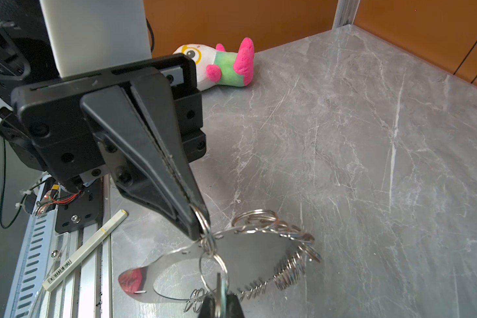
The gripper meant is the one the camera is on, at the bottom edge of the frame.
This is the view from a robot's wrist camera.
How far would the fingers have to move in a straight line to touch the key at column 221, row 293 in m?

0.019 m

